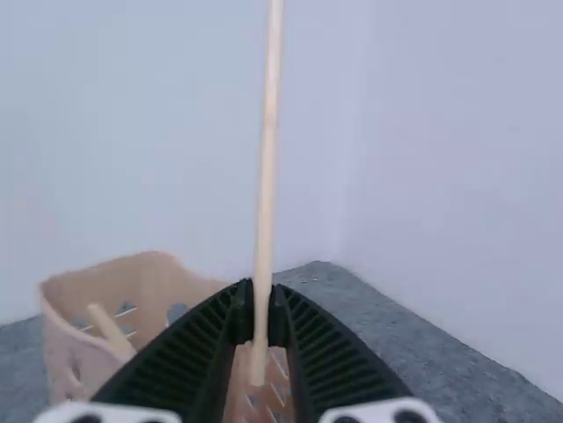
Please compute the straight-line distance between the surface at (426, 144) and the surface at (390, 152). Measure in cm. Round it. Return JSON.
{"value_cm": 6}

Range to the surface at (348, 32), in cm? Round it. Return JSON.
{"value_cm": 55}

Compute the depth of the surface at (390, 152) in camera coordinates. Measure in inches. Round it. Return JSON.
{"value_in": 22}

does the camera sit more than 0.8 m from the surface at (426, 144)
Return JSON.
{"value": false}

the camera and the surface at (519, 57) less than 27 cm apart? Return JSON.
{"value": false}

